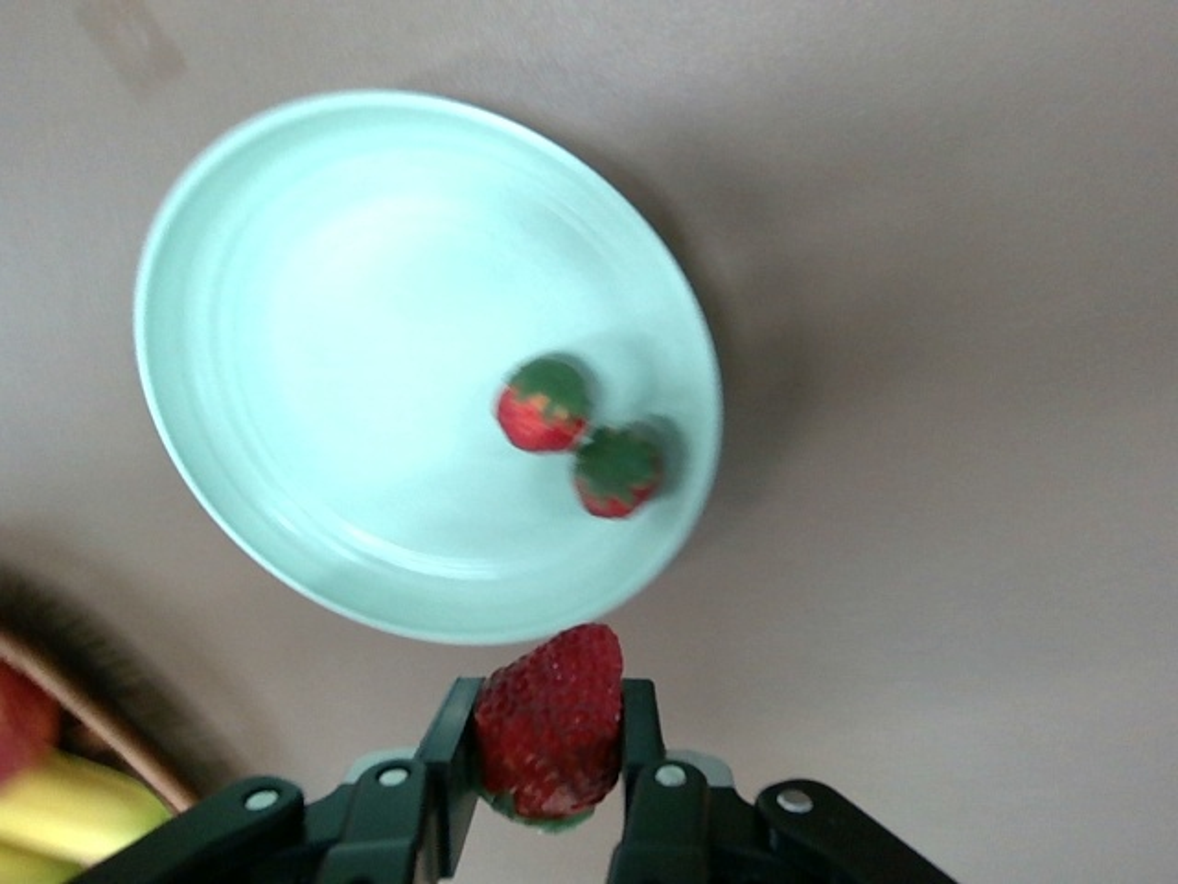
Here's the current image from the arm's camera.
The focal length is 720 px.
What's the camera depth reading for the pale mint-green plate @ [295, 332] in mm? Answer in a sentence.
Along the camera's viewing axis, the pale mint-green plate @ [295, 332] is 252 mm out.
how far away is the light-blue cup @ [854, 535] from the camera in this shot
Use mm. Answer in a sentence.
No light-blue cup in view, so I can't say.
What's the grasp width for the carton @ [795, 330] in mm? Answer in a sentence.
I can't tell, because I don't see any carton.
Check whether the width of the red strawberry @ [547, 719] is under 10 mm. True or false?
false
